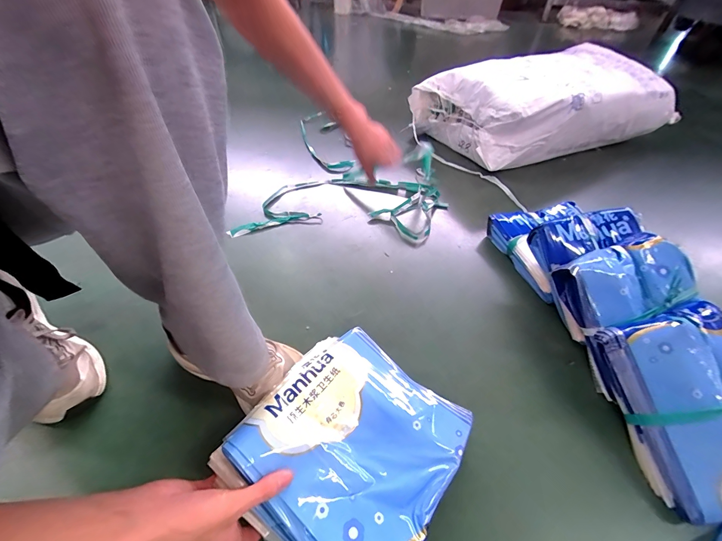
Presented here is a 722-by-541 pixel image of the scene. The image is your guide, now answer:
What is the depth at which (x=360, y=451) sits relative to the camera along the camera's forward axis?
14.49 inches

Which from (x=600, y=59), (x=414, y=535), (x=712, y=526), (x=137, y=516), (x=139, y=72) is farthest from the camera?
(x=600, y=59)

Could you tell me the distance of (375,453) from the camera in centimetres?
36.9

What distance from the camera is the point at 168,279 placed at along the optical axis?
244 mm

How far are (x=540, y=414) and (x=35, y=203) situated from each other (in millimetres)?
641

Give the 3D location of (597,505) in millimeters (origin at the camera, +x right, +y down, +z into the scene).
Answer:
(296, 294, 391)

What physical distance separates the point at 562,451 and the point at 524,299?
0.885ft

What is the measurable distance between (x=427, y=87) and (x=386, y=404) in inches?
35.15

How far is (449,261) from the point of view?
0.680 meters

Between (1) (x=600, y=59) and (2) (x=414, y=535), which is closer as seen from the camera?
(2) (x=414, y=535)

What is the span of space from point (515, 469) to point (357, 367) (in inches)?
9.88

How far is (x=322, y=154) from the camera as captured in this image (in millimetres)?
1080

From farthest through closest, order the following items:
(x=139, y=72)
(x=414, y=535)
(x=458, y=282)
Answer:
(x=458, y=282) > (x=414, y=535) > (x=139, y=72)

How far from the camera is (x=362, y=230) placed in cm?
73.3

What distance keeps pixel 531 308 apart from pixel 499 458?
28.8 cm

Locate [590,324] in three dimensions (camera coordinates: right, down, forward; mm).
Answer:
(347, 81, 471)

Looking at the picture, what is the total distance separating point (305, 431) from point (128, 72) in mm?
356

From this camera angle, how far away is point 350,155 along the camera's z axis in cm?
102.4

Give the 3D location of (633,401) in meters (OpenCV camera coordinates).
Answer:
(0.360, 0.173, 0.413)

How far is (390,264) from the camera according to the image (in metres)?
0.659

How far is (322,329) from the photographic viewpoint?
1.808 ft

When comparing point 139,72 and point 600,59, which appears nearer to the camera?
point 139,72

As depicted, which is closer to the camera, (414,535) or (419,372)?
(414,535)
